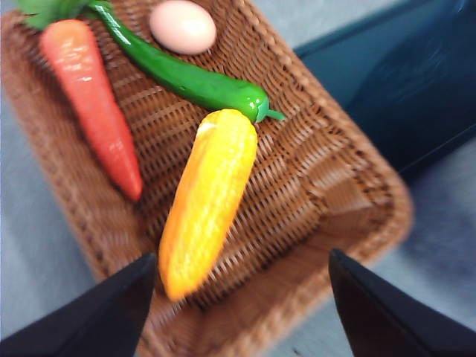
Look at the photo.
Input: Rotating the picture 90 degrees counterclockwise, which would sit farther right, the green pepper at (186, 74) or the corn at (205, 195)?
Output: The corn
Input: If an object sitting exactly at the photo's centre swapped places with the carrot at (92, 105), which way would the carrot at (92, 105) move, left or right?
Output: Right
Input: If a line-scan sensor read this frame column by column starting from the right edge, which would it capture first, the green pepper at (186, 74) or the carrot at (92, 105)?
Output: The green pepper
